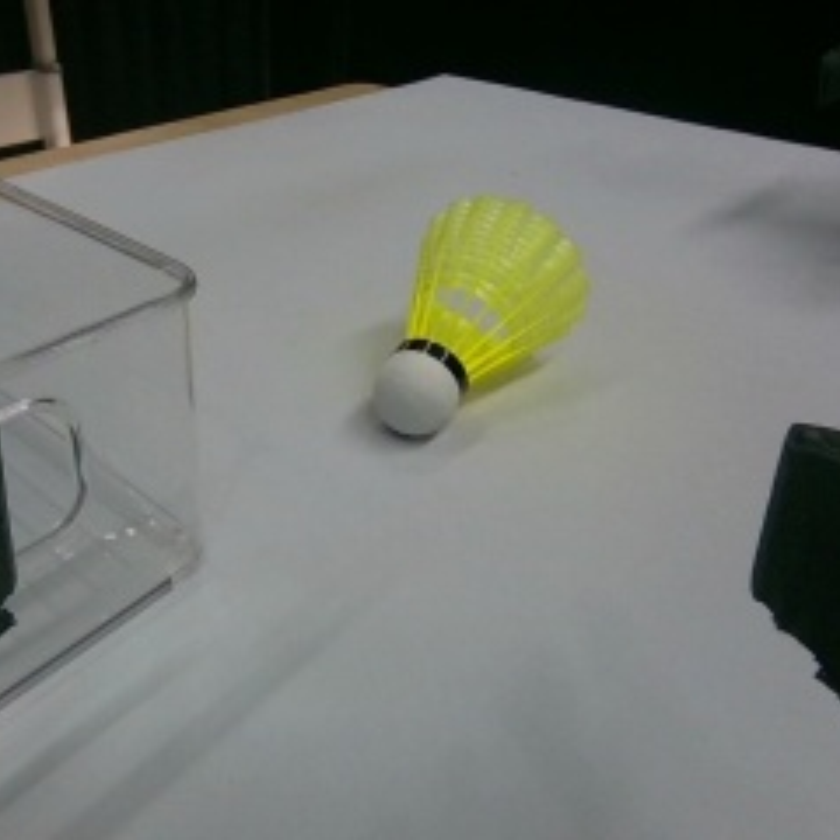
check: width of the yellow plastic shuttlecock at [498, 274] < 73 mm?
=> Yes
